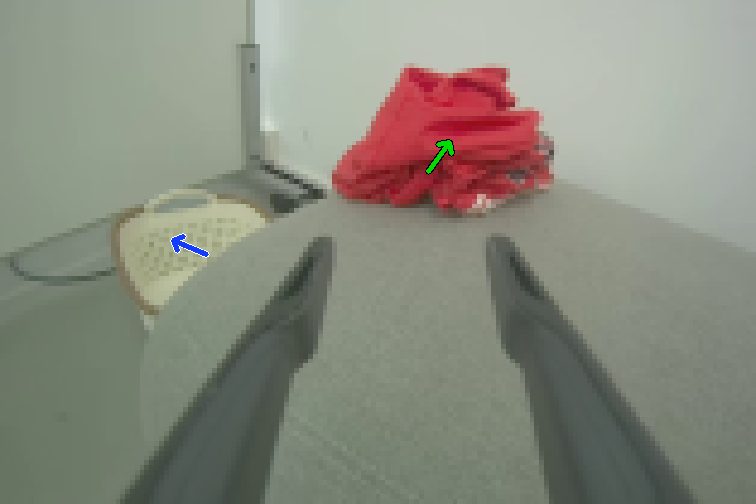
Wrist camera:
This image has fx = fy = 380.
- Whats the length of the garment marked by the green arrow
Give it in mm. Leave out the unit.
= 209
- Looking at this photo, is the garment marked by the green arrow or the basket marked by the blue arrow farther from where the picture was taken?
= basket
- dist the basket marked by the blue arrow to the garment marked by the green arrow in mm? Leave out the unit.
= 674
